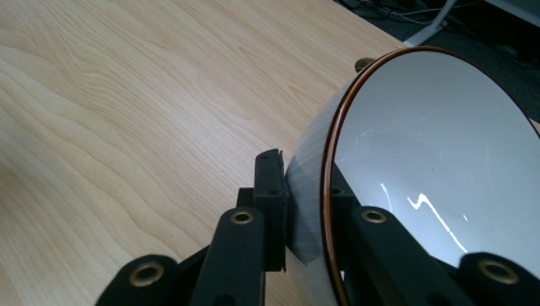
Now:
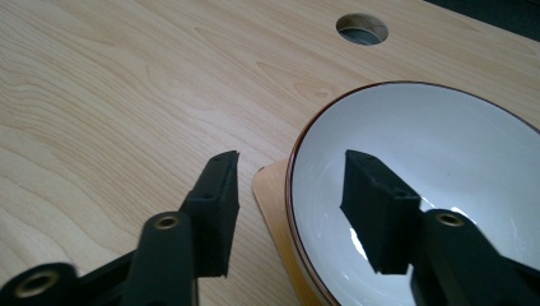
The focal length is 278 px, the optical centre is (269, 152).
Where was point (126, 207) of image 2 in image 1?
[179, 186]
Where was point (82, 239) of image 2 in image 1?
[143, 206]
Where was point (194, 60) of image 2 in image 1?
[237, 75]
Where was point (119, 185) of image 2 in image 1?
[173, 168]
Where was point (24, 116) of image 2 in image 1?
[95, 100]
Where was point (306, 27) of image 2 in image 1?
[330, 62]
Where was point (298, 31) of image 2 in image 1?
[324, 65]
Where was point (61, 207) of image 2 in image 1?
[126, 179]
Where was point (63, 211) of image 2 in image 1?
[127, 182]
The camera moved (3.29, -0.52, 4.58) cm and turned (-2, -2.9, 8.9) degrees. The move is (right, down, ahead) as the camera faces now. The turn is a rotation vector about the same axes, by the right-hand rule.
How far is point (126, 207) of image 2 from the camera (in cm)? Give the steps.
Match in image 1: (179, 186)
Lens distortion: small
With the camera's turn undone = (179, 186) rotated by (2, 2.9, -8.9) degrees = (200, 188)
Disparity in x = 200 - 126 = 74 px
Pixels from centre = 200 - 269 = -69 px
Depth = (focal length * move right - pixels from centre * move ahead) / disparity = (278 * 3.29 - (-69) * 4.58) / 74 = (914.62 - (-316.02)) / 74 = 1230.64 / 74 = 16.6 cm
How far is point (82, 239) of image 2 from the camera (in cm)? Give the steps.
Match in image 1: (143, 206)
Lens distortion: small
With the camera's turn undone = (143, 206) rotated by (2, 2.9, -8.9) degrees = (169, 212)
Disparity in x = 169 - 82 = 87 px
Pixels from centre = 169 - 269 = -100 px
Depth = (focal length * move right - pixels from centre * move ahead) / disparity = (278 * 3.29 - (-100) * 4.58) / 87 = (914.62 - (-458)) / 87 = 1372.62 / 87 = 15.8 cm
